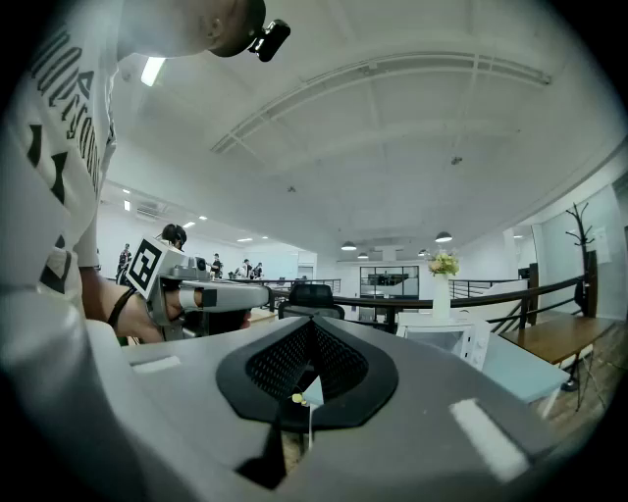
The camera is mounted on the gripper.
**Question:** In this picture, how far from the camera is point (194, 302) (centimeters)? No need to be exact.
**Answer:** 13

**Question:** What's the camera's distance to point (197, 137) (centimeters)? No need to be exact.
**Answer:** 183

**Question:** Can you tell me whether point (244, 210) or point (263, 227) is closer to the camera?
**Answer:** point (244, 210)

